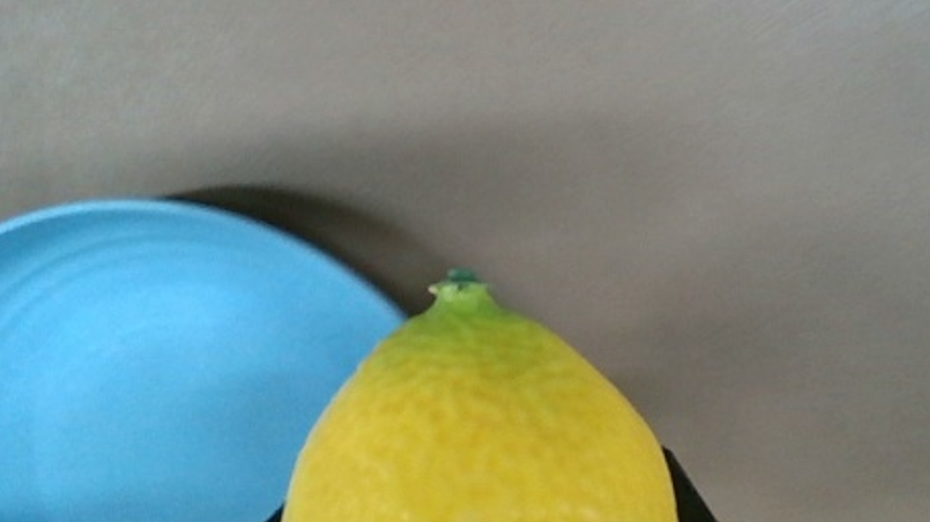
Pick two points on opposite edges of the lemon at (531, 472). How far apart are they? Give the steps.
Actual size ~ 5.3 cm
Opposite edges: (294, 472), (665, 472)
Size in pixels = 665 - 294 = 371 px
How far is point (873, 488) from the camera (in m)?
0.232
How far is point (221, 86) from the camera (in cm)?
22.8
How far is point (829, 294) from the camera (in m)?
0.223
